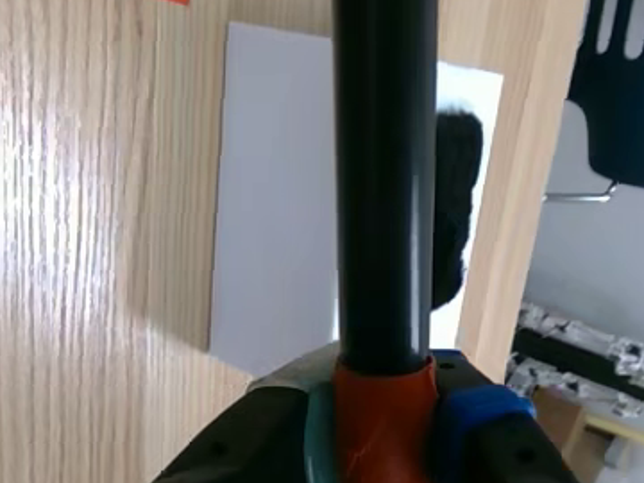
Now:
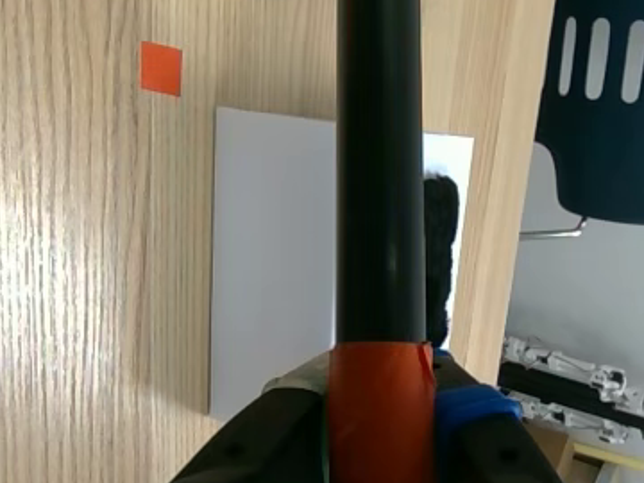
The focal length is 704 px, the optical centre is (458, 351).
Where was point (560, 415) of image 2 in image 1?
[574, 386]
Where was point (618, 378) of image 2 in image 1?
[636, 351]
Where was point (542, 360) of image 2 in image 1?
[560, 329]
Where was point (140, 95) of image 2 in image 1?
[145, 0]
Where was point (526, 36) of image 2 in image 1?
out of view
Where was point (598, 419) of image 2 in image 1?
[612, 392]
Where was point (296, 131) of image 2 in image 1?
[314, 53]
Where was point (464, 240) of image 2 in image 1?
[487, 191]
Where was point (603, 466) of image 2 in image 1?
[614, 439]
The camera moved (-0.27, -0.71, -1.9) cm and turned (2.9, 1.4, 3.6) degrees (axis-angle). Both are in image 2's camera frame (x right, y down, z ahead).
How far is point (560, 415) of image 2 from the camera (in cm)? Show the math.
Same point in image 1: (574, 386)
Lens distortion: small
Without the rotation = (574, 386) rotated by (-2.9, -1.4, -3.6) degrees = (560, 415)
Disparity in x = 560 - 560 = 0 px, too small to triangulate
Estimated depth ≈ 212.1 cm
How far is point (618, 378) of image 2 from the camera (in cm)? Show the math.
Same point in image 1: (636, 351)
Lens distortion: small
Without the rotation = (636, 351) rotated by (-2.9, -1.4, -3.6) degrees = (619, 376)
Disparity in y = 376 - 378 = -2 px, too small to triangulate
Estimated depth ≈ 184.1 cm
